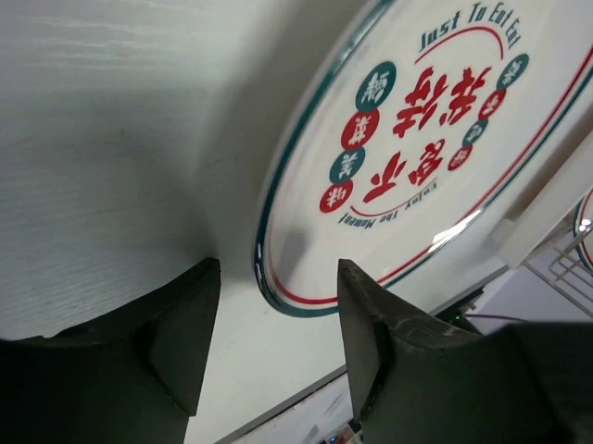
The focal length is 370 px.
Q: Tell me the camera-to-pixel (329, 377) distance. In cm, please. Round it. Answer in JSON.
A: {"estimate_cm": 41}
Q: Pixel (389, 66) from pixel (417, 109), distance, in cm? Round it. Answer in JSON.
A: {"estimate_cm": 3}
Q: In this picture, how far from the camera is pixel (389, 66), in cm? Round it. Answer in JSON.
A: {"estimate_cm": 12}
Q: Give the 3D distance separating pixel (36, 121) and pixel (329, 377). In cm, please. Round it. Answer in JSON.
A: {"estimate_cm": 40}
